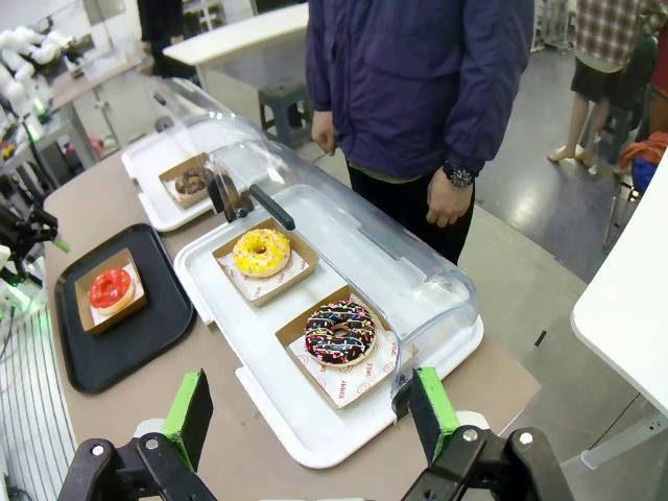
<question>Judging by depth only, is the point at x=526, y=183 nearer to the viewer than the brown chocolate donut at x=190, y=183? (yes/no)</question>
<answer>No</answer>
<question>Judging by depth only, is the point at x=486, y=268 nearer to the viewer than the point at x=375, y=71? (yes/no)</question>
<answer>No</answer>
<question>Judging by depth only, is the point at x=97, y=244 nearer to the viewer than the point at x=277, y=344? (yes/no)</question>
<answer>No</answer>
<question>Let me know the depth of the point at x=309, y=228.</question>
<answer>26.4 in</answer>
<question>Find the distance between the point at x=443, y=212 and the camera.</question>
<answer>26.0 in</answer>
